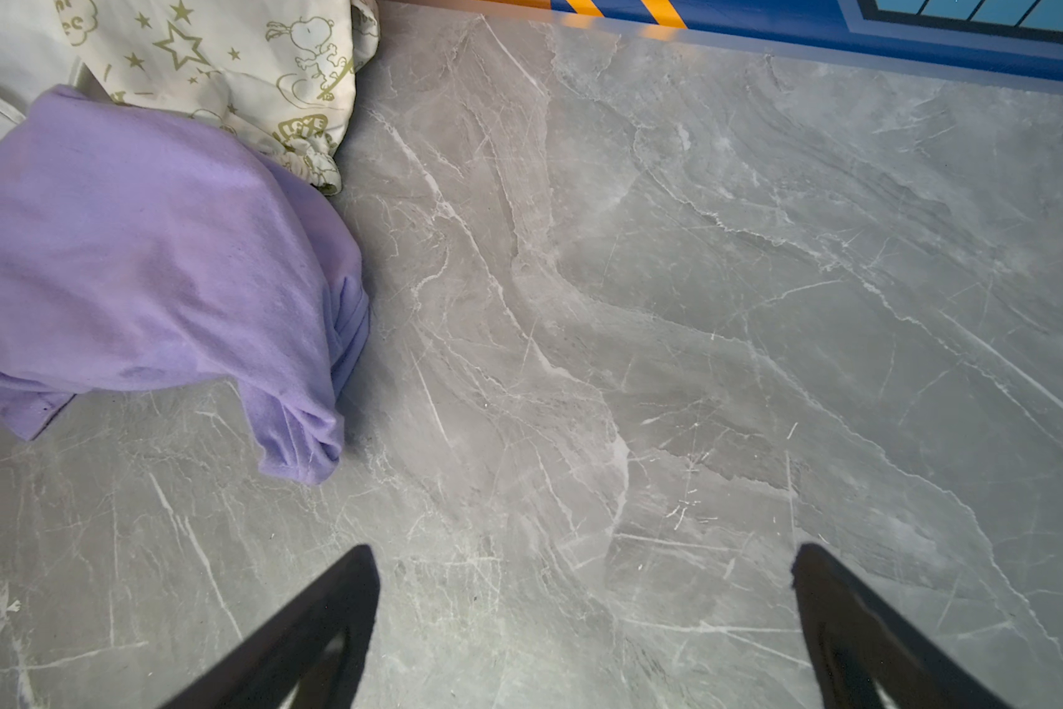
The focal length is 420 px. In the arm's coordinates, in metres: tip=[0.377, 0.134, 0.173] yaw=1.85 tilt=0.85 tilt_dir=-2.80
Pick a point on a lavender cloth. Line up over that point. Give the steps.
Lavender cloth: pixel (181, 263)
Spot straight below the gripper: (600, 529)
Error right in the image ≈ -0.239 m
Error up in the image ≈ 0.136 m
Image right, in the arm's axes = (cos(yaw), sin(yaw)) = (cos(1.85), sin(1.85)) = (-0.276, 0.961)
Image up, in the arm's axes = (-sin(yaw), cos(yaw)) = (-0.961, -0.276)
Move = error right · image right + error up · image up = -0.239 · (-0.276, 0.961) + 0.136 · (-0.961, -0.276) = (-0.065, -0.267) m
Target = tip + move = (0.377, 0.134) + (-0.065, -0.267) = (0.312, -0.133) m
Length of the move = √((-0.065)² + (-0.267)²) = 0.275 m
Already lined up (within 0.02 m)? 0.275 ≥ 0.02, so no
